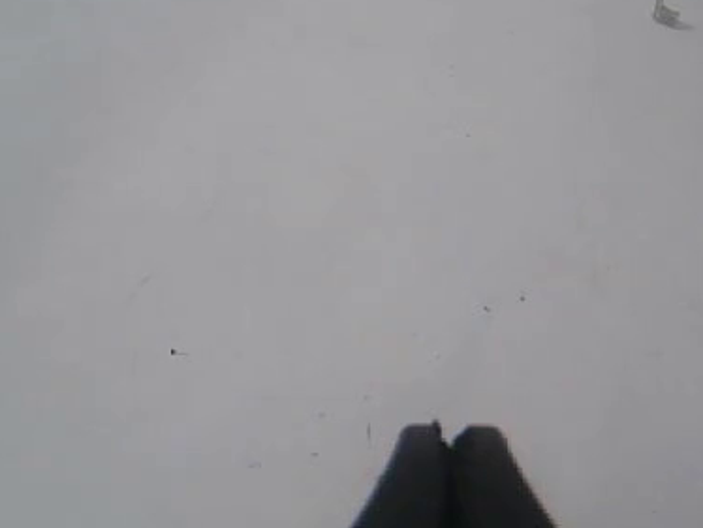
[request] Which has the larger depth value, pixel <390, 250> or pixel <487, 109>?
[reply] pixel <487, 109>
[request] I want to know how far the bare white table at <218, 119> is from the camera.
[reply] roughly 380 mm
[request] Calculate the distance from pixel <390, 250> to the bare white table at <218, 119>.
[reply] roughly 95 mm
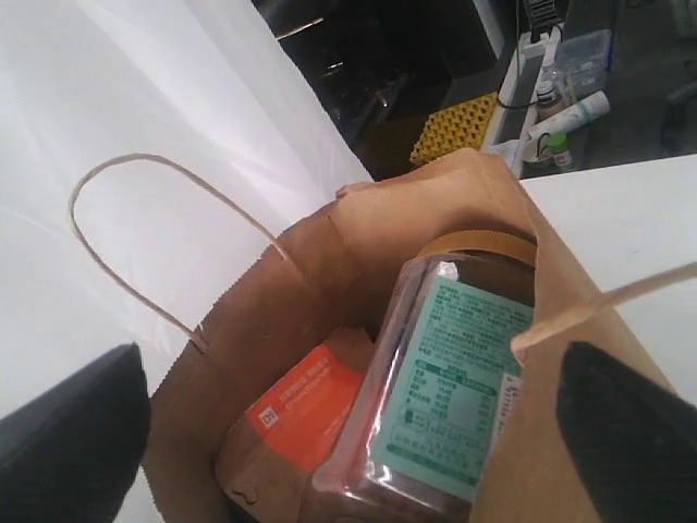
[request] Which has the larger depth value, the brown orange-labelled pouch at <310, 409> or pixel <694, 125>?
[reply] pixel <694, 125>
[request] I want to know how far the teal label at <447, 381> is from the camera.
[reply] roughly 205 mm
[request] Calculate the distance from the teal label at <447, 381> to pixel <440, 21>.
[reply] roughly 2315 mm
